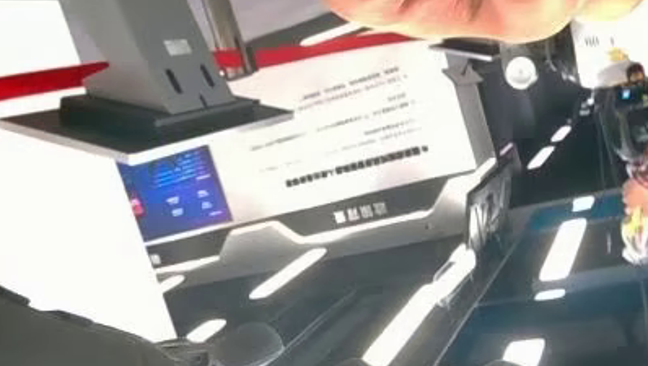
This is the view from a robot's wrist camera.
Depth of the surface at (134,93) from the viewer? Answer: 1299 mm
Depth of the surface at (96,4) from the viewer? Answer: 1317 mm
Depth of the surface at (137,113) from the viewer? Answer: 1283 mm
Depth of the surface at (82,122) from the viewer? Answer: 1252 mm
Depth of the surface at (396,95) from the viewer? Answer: 5065 mm
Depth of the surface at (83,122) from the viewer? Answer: 1251 mm
